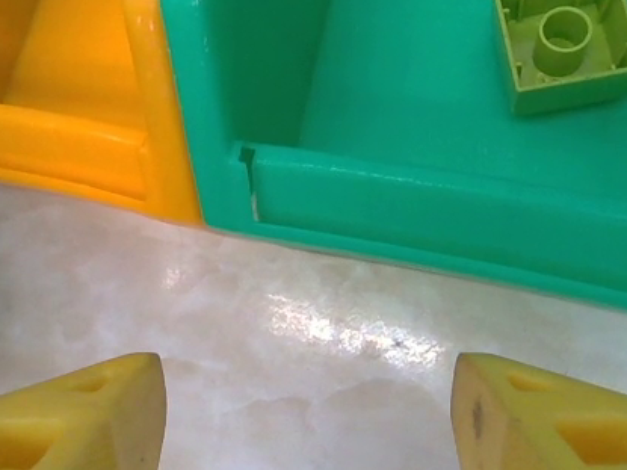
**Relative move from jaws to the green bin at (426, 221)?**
Move the gripper 0.027 metres right, 0.001 metres up and 0.047 metres forward.

